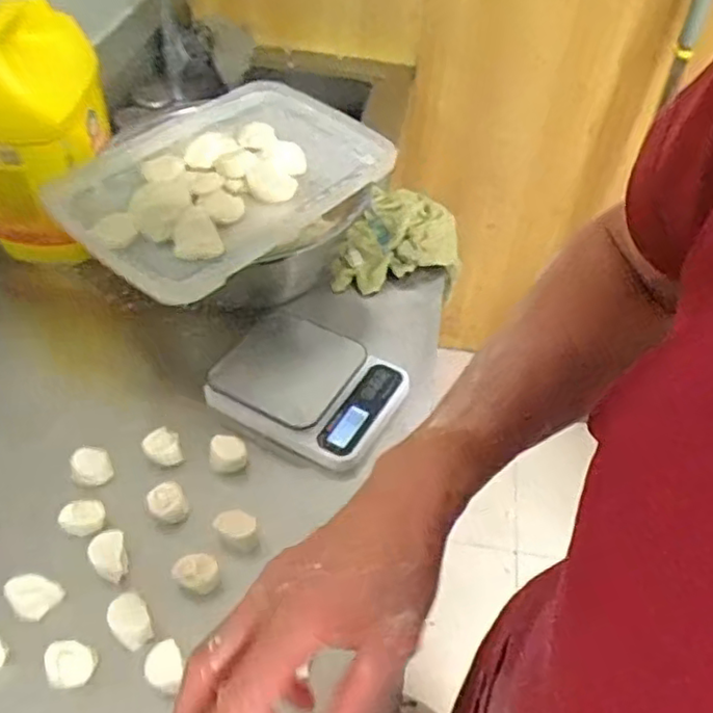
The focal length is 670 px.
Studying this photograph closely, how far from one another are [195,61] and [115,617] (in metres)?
0.955

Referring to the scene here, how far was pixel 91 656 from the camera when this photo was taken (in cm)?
54.2

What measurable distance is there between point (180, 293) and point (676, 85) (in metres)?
0.980

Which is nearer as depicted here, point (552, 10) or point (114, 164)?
point (114, 164)

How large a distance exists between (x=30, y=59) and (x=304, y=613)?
0.726 meters

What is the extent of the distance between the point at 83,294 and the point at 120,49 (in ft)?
1.393

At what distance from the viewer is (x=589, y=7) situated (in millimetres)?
1134

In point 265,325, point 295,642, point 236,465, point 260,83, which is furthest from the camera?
point 260,83

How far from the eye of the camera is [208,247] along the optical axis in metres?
0.702

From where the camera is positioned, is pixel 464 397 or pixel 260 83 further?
pixel 260 83

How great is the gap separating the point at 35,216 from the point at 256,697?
669 millimetres

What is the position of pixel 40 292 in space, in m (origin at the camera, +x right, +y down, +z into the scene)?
(-0.406, -0.082, 0.858)

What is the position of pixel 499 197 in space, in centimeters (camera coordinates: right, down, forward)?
(31.1, -34.4, 145.5)

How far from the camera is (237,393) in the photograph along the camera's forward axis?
0.720 meters

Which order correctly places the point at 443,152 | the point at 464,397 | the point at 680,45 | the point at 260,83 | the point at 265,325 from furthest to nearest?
1. the point at 443,152
2. the point at 680,45
3. the point at 260,83
4. the point at 265,325
5. the point at 464,397

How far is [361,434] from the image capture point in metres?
0.698

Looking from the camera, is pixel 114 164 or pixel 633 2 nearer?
pixel 114 164

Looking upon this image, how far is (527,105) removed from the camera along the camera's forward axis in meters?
1.305

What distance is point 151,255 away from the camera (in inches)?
27.61

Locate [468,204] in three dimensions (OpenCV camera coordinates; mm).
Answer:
(245, -333, 1465)

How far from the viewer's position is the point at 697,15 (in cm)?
109.3

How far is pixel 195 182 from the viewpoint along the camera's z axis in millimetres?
753

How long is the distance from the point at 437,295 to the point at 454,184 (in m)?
0.631
